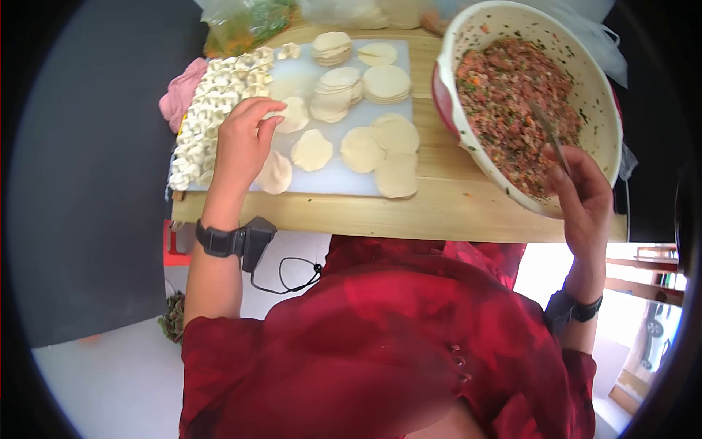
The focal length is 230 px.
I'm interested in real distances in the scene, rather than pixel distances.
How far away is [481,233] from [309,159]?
0.924ft

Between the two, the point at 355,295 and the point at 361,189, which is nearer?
the point at 355,295

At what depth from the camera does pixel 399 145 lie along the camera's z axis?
302 millimetres

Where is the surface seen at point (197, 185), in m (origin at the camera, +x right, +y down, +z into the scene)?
(-0.276, -0.061, 0.339)

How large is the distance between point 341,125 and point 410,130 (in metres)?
0.102

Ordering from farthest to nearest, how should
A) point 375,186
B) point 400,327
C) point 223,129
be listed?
point 375,186 > point 223,129 > point 400,327

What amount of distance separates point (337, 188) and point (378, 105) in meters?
0.144

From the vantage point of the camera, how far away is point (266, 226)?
26.8 centimetres

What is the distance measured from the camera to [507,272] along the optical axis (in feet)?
1.444

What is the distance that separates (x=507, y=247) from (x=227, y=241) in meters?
0.579

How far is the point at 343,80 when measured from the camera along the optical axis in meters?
0.295

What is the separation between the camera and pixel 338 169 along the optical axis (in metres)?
0.314

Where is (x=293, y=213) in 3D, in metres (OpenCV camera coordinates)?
(-0.087, -0.009, 0.344)

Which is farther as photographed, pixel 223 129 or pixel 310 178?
pixel 310 178

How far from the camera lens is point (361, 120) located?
0.314 meters

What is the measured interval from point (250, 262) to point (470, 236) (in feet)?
1.037

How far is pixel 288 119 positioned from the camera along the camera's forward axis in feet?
1.069

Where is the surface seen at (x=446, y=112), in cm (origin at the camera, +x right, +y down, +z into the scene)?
(10.2, -11.4, 20.5)

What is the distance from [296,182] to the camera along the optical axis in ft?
1.052

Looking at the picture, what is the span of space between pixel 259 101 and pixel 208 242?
0.184 metres

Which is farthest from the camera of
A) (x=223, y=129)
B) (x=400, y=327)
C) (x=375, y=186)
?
(x=375, y=186)

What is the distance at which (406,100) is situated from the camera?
12.15 inches
